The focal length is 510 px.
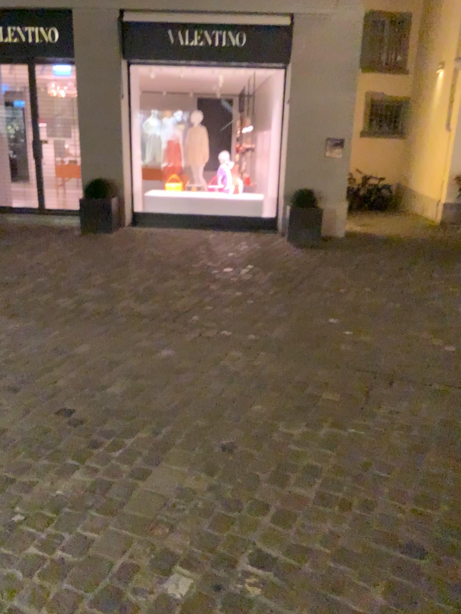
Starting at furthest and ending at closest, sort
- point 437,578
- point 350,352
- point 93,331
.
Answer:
point 93,331 > point 350,352 > point 437,578

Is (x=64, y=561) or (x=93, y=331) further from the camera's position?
(x=93, y=331)

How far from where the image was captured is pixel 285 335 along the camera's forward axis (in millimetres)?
3912

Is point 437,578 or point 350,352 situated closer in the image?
point 437,578

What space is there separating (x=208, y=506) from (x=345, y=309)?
285 centimetres

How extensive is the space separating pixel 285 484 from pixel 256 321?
7.08 ft

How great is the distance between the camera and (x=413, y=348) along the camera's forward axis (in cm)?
372

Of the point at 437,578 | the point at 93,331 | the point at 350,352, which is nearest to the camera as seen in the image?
the point at 437,578

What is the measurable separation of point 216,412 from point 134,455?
0.55 metres

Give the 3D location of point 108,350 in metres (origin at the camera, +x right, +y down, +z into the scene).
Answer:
(-0.83, 0.34, 3.50)

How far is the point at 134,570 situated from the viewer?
1702mm

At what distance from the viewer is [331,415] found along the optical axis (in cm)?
274

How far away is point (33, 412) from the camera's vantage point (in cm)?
266

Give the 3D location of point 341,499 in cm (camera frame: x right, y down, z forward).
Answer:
(45, 79, 206)

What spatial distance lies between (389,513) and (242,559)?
0.62 metres

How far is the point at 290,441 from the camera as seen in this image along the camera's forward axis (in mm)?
2461

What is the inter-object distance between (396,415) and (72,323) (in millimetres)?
2506

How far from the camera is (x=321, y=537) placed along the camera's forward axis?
185 centimetres

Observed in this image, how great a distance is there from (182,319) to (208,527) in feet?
8.02

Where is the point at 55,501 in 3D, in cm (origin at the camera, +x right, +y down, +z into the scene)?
(-68, 79, 201)

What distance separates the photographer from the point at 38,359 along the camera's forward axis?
10.9 feet

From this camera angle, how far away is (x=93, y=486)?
2.10 metres
